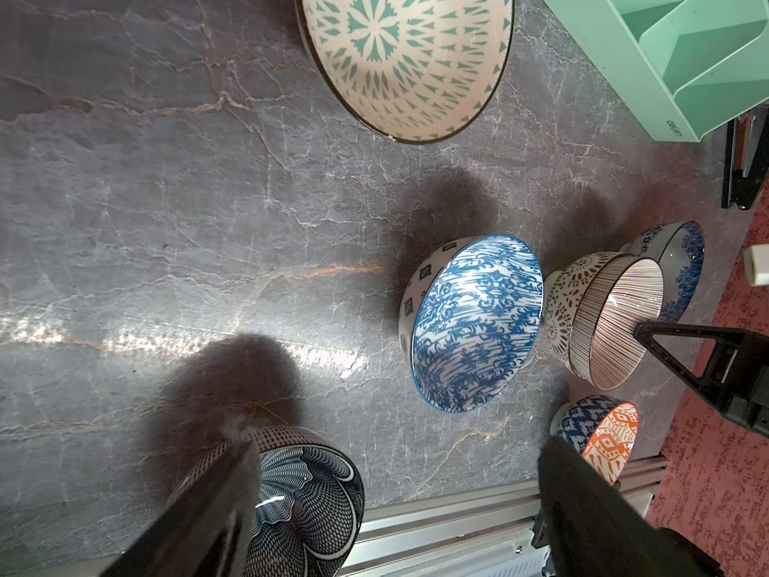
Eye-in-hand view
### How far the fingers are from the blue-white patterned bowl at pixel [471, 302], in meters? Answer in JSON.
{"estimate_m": 0.208}

